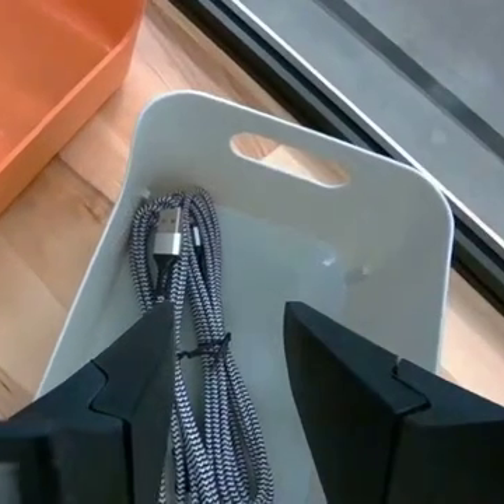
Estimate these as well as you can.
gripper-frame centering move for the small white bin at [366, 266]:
8 centimetres to the right, 4 centimetres down
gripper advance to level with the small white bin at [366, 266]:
12 centimetres
